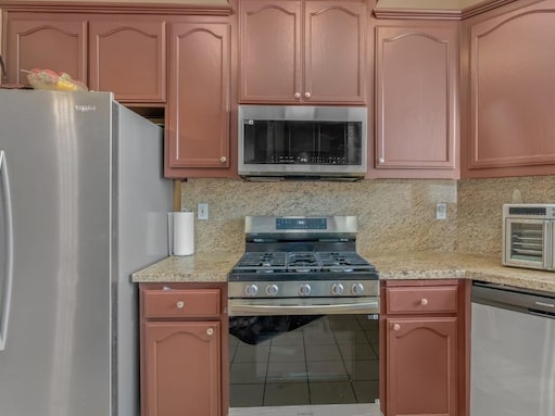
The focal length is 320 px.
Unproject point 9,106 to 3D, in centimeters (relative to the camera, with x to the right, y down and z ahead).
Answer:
(-112, -43, 146)

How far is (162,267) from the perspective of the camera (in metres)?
1.84

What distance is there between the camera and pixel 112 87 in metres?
2.01

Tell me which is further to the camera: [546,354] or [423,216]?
[423,216]

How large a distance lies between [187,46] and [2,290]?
5.08 ft

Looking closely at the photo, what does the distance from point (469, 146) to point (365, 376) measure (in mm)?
1480

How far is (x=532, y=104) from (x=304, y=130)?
1265 mm

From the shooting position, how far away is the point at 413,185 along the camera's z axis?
2315mm

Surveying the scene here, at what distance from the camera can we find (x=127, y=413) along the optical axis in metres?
1.66

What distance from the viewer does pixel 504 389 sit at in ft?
4.97

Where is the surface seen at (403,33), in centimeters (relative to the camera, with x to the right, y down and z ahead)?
(78, -108, 194)

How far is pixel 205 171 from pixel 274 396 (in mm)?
1307

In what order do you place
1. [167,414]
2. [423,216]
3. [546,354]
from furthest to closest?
[423,216], [167,414], [546,354]

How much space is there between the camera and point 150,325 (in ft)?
5.67

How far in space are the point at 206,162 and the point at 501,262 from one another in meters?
1.85

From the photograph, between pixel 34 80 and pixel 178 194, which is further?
pixel 178 194

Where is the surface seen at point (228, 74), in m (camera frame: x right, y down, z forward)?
(-0.29, -0.81, 1.99)

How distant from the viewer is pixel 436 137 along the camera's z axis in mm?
1965

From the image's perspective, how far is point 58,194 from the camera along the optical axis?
1.49 m

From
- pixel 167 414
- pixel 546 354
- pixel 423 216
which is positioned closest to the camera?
pixel 546 354

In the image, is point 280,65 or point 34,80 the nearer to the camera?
point 34,80

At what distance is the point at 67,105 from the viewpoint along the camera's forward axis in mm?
1471

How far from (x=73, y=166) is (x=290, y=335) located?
4.13 ft
